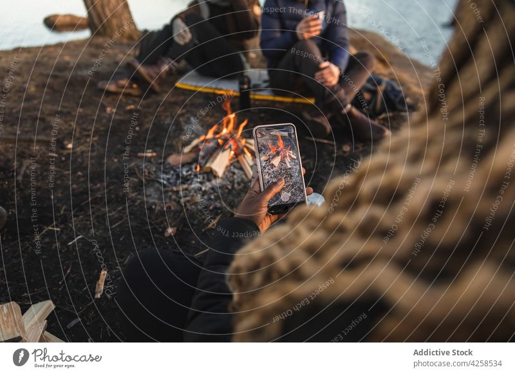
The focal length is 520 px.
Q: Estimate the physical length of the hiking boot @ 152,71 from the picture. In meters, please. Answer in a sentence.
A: The length of the hiking boot @ 152,71 is about 0.29 meters.
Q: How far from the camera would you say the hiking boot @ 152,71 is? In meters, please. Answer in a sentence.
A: The hiking boot @ 152,71 is at a depth of 3.12 meters.
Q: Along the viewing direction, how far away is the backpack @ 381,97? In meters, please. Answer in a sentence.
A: The backpack @ 381,97 lies at roughly 3.00 meters from the camera.
